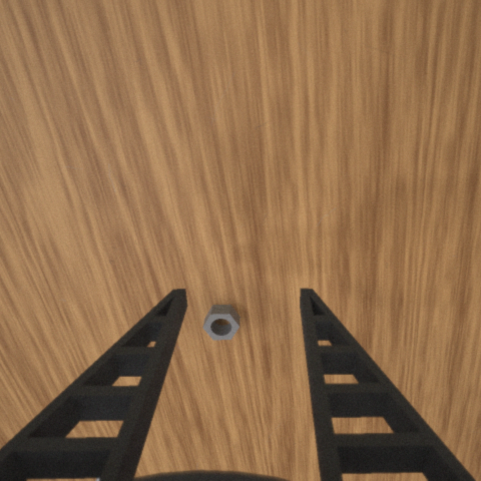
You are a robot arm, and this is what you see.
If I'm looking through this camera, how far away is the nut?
7.5 in.

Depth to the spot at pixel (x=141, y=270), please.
7.0 in.

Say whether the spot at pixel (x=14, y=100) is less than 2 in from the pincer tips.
Nope.

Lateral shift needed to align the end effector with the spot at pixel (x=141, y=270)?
2.0 in to the left.

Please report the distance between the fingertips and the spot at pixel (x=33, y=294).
4.4 in.

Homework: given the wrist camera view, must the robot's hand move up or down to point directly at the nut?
Down.

